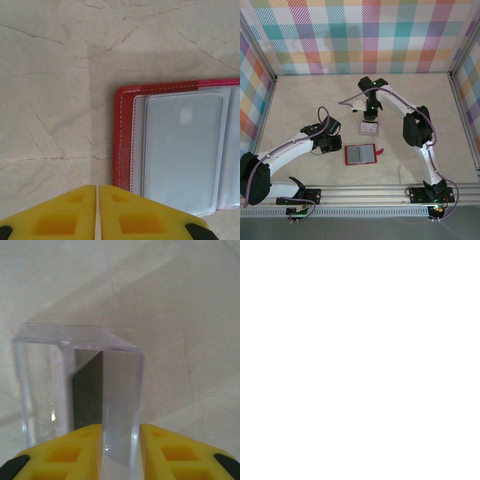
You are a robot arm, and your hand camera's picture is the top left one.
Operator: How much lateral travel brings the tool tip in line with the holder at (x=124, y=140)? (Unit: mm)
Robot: I'd say 17 mm to the right.
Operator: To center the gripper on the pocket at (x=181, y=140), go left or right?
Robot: The answer is right.
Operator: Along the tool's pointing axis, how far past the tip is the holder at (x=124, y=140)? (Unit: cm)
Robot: 6.0 cm more.
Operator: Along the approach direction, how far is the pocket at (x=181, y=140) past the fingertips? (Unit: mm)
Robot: It's 68 mm.
